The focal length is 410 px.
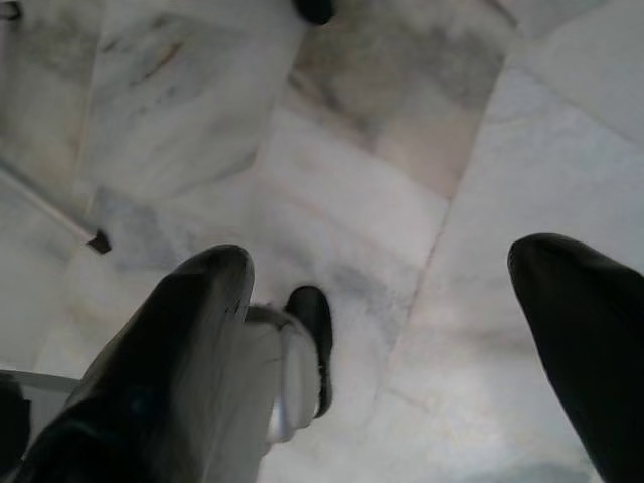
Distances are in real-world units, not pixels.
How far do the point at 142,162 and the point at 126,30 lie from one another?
0.232 metres

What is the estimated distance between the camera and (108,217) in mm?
666

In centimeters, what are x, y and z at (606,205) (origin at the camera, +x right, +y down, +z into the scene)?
(42.1, -4.8, 59.6)

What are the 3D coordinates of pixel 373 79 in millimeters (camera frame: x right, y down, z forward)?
(82, -245, 630)

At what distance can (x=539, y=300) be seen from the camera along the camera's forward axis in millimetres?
88

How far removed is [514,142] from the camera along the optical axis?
60.9cm

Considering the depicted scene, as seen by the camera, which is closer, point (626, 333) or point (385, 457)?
point (626, 333)

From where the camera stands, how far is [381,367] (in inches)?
24.49

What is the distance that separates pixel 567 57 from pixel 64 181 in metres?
0.823

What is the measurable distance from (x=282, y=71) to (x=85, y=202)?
15.35 inches

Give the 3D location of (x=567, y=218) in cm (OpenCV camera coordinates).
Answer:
(36.5, -2.8, 60.0)

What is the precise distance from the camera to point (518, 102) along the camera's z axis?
2.001 ft

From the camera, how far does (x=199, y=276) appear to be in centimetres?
7.7

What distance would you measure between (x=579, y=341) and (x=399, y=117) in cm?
59.1

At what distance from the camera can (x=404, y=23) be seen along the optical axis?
0.629 meters

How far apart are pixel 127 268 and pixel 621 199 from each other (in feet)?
2.513

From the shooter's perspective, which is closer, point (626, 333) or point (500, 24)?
point (626, 333)

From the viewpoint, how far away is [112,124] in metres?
0.680

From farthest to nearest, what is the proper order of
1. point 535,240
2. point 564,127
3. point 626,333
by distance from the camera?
point 564,127
point 535,240
point 626,333

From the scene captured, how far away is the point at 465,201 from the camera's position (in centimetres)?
61.3

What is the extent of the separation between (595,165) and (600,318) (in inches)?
25.68

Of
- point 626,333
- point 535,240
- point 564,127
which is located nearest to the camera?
point 626,333
